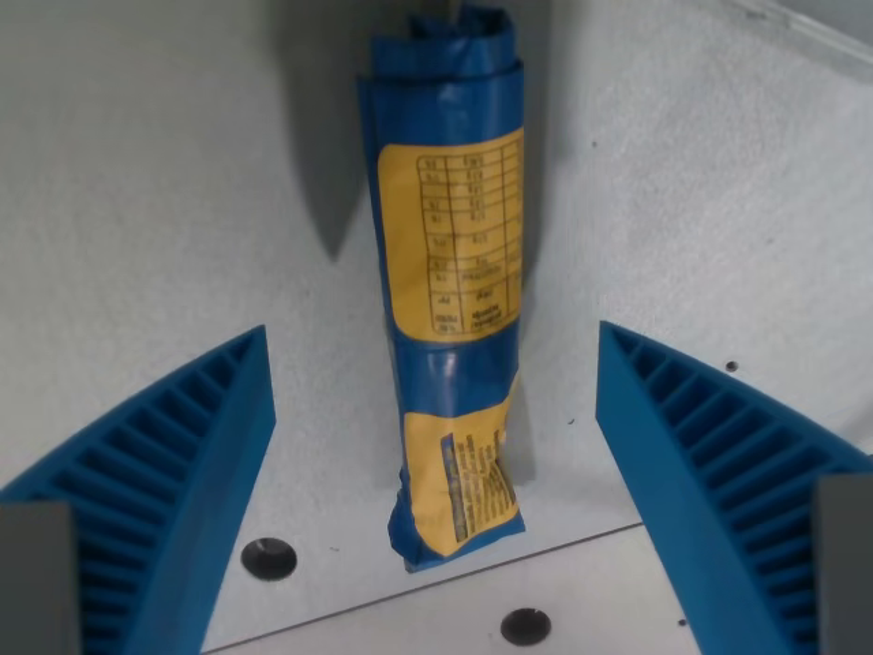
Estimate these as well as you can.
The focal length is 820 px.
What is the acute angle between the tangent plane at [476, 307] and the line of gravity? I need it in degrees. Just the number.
75
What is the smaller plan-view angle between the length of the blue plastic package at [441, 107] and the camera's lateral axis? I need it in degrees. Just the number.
87
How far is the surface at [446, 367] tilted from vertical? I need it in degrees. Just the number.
84
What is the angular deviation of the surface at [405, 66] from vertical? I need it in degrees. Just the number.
54
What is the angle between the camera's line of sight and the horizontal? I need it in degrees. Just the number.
63
